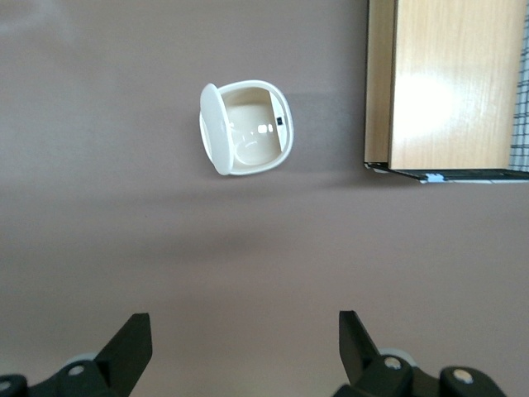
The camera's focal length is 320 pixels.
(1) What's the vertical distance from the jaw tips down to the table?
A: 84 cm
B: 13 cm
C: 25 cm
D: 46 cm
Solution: D
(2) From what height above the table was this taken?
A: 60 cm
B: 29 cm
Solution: A
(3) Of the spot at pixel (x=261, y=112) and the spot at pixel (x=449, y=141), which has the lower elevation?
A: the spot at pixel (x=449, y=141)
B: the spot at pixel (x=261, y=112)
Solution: B
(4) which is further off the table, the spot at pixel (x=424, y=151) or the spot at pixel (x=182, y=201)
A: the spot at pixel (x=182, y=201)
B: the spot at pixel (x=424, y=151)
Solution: B
